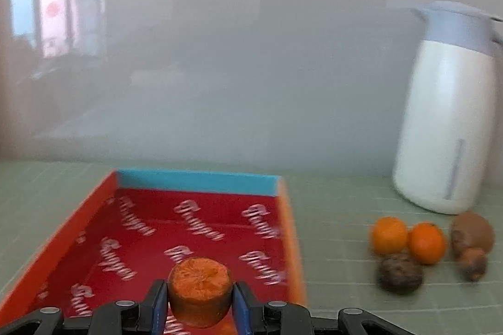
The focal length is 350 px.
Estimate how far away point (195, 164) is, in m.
0.54
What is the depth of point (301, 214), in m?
0.38
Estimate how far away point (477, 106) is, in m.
0.30
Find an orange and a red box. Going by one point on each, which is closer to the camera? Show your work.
Orange: at (200, 293), depth ≈ 12.5 cm
Red box: at (127, 220), depth ≈ 36.4 cm
Compare the depths: 12.5 < 36.4
Answer: orange
